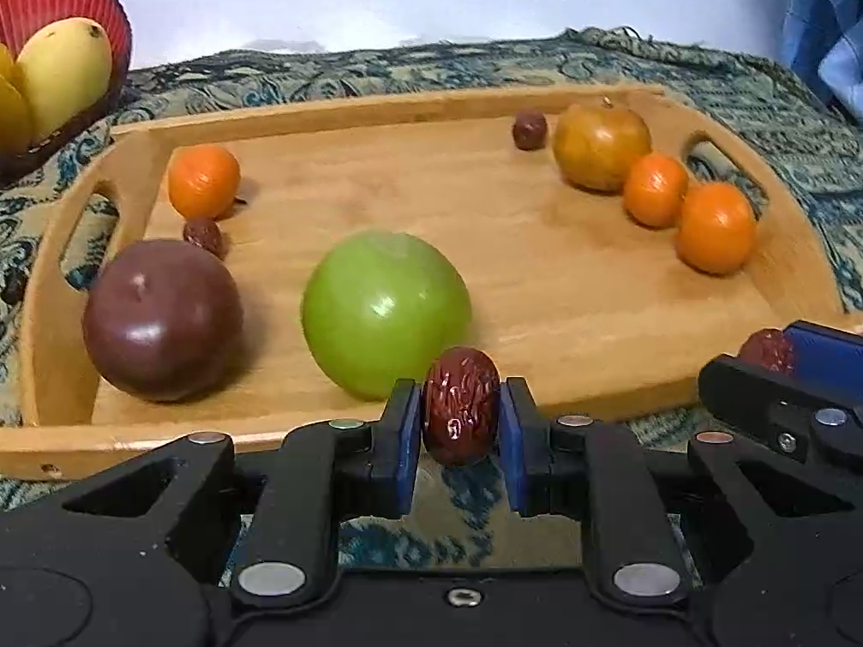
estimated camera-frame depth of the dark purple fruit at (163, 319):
20.8 cm.
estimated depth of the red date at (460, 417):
13.9 cm.
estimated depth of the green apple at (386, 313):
20.3 cm.
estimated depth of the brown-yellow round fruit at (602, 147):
32.6 cm.
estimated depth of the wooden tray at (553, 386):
21.8 cm.
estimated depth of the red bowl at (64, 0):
47.3 cm.
